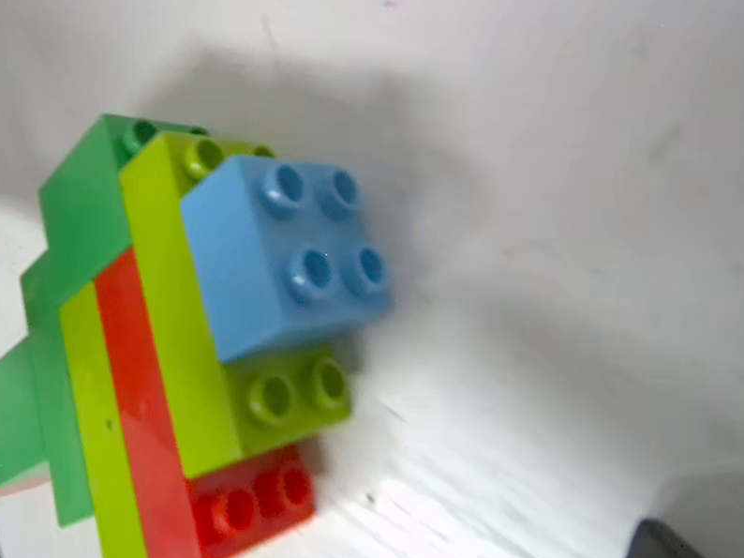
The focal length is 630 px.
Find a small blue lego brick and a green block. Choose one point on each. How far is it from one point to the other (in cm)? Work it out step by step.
Small blue lego brick: at (292, 273), depth ~ 11.1 cm
Green block: at (80, 315), depth ~ 14.8 cm
Offset across the image ~ 5.2 cm
Depth offset = 14.8 - 11.1 = 3.7 cm
Distance = sqrt(offset across the image**2 + depth offset**2) = sqrt(5.2**2 + 3.7**2) = 6.4 cm
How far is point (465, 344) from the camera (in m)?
0.121
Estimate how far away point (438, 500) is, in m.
0.124
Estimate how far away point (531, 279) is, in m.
0.112
